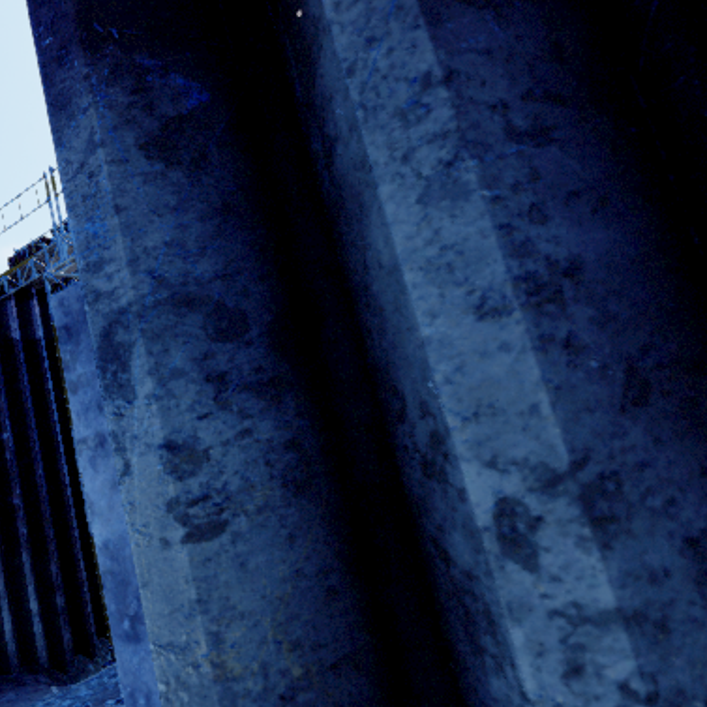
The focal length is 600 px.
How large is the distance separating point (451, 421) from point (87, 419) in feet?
16.6

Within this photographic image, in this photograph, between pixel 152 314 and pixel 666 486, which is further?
pixel 152 314

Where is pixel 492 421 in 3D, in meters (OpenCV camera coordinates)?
(0.13, 0.06, 0.56)

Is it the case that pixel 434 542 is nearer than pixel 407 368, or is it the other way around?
pixel 407 368

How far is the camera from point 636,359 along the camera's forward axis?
552mm

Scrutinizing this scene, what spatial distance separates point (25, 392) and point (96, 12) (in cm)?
1412

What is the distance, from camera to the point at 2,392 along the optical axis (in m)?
13.0

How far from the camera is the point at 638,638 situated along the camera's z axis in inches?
20.2

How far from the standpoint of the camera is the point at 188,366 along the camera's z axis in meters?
0.83

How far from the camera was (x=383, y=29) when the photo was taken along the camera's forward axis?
1.97 feet

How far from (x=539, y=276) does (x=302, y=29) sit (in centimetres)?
45

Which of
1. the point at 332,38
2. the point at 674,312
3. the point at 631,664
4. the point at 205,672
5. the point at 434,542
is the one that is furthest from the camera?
the point at 205,672

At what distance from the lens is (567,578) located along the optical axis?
1.76 feet

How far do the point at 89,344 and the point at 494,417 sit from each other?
16.5 feet

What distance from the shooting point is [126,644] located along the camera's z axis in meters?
4.94

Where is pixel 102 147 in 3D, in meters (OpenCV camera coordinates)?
(-0.35, -0.30, 0.85)

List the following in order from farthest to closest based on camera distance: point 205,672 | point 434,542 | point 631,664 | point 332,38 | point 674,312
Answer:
point 205,672
point 434,542
point 332,38
point 674,312
point 631,664

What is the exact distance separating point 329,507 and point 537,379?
15.4 inches

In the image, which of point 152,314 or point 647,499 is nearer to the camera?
point 647,499

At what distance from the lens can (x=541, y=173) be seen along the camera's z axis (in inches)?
22.4

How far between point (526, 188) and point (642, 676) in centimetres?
44

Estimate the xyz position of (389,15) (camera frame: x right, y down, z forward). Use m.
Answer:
(0.04, -0.35, 0.60)

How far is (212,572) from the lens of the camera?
795mm
